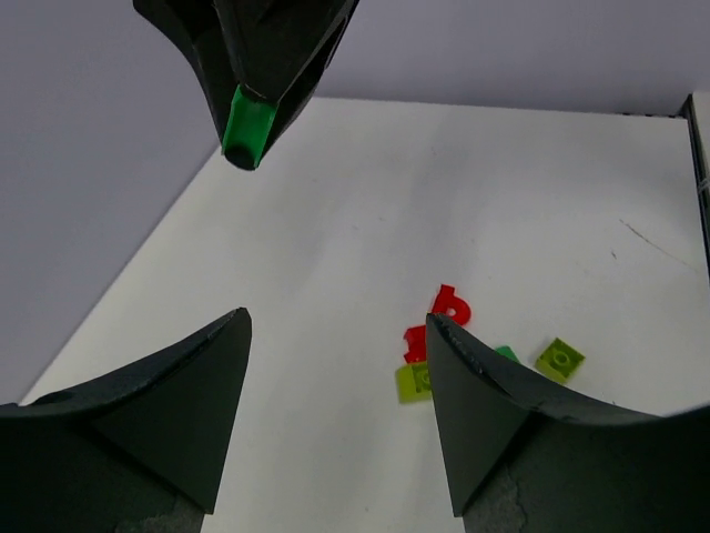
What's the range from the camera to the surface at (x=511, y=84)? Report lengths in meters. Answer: From the viewpoint of this photo, the surface at (x=511, y=84) is 0.688 m away.
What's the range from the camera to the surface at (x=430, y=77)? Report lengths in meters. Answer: From the viewpoint of this photo, the surface at (x=430, y=77) is 0.722 m away.
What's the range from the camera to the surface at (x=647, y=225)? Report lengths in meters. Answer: From the viewpoint of this photo, the surface at (x=647, y=225) is 0.507 m away.
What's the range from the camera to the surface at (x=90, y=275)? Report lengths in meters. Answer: From the viewpoint of this photo, the surface at (x=90, y=275) is 0.553 m away.
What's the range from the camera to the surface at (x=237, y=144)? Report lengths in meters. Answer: From the viewpoint of this photo, the surface at (x=237, y=144) is 0.176 m away.
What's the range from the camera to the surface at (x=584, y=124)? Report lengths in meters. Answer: From the viewpoint of this photo, the surface at (x=584, y=124) is 0.633 m away.
